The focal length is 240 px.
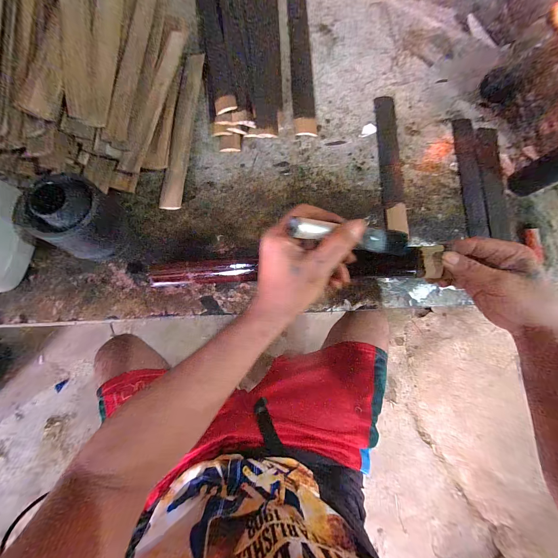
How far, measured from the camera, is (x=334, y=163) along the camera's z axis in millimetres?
488

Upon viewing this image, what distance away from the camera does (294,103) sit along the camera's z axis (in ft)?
1.649

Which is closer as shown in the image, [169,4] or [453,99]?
[169,4]

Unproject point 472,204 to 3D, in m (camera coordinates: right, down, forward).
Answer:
(0.382, -0.148, 0.478)

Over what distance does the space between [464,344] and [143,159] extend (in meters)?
1.088

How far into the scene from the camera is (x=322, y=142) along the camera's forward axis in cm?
49.8

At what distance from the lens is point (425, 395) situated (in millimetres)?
906

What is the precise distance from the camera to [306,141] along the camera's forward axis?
0.495 meters

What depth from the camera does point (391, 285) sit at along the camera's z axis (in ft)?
1.470

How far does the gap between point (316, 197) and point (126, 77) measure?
0.395 metres

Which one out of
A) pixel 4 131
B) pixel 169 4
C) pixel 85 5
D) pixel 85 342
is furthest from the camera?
pixel 85 342

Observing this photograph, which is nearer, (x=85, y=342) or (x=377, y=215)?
(x=377, y=215)

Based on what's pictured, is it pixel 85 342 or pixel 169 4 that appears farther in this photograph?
pixel 85 342

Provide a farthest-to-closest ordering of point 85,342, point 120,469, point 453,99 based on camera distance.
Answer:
point 85,342, point 453,99, point 120,469

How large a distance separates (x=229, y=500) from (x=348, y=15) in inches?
35.73

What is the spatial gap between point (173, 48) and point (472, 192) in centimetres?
64.8

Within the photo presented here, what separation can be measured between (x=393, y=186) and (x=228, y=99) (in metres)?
0.361

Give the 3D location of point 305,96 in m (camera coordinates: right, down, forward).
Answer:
(0.056, -0.383, 0.508)

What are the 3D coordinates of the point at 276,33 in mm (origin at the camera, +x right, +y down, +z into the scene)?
(-6, -532, 525)

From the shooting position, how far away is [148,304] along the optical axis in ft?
1.348

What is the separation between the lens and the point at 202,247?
1.448 ft

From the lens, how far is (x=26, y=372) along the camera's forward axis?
0.814m

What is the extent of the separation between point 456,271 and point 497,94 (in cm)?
50.6
